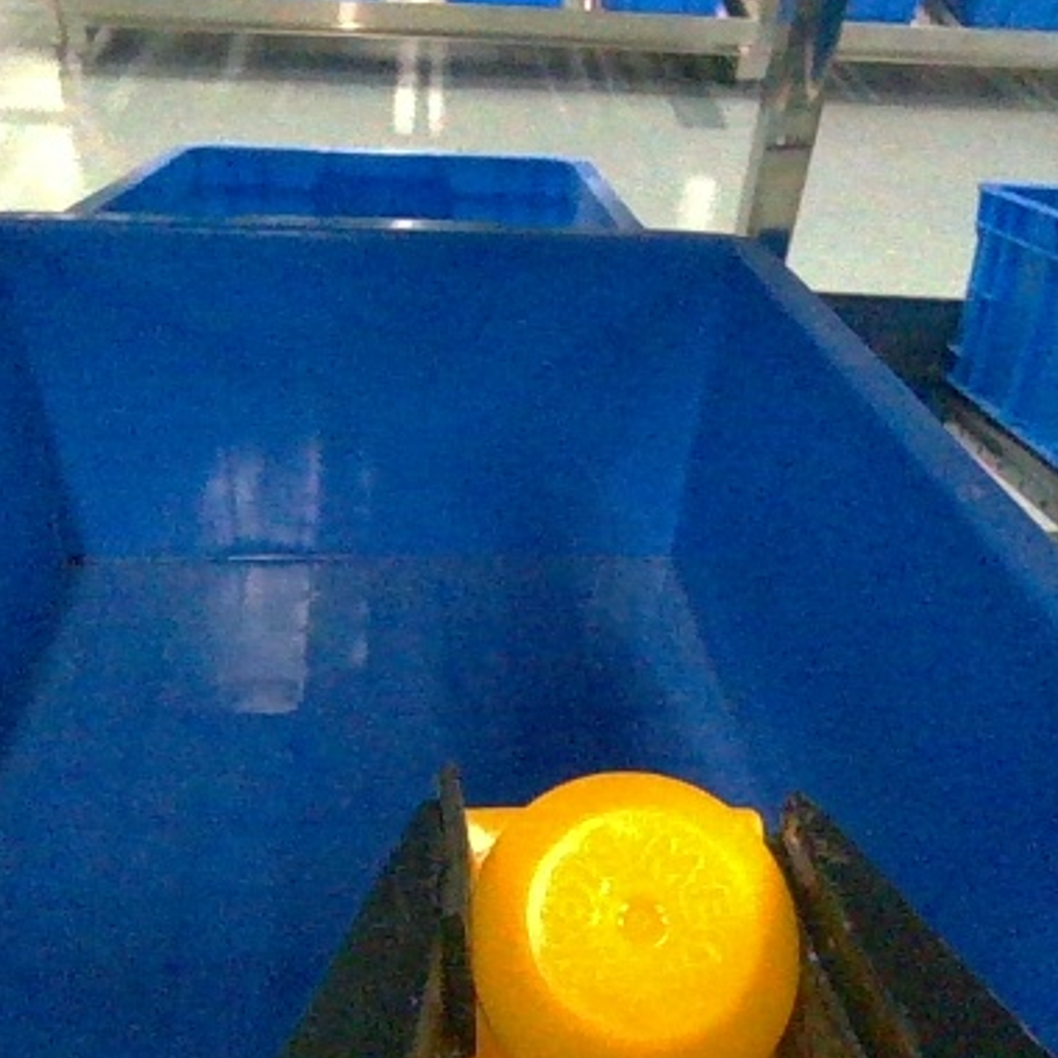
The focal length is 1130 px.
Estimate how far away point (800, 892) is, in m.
0.086
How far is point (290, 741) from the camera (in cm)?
47.0
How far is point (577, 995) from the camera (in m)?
0.079
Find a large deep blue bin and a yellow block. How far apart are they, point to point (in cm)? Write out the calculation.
Large deep blue bin: pixel (48, 638), depth ~ 51.7 cm
Yellow block: pixel (636, 936), depth ~ 8.2 cm
Gap in the image plane ~ 22.2 cm
Depth gap = 51.7 - 8.2 = 43.5 cm
Straight-line distance = sqrt(gap in the image plane**2 + depth gap**2) = sqrt(22.2**2 + 43.5**2) = 48.8 cm
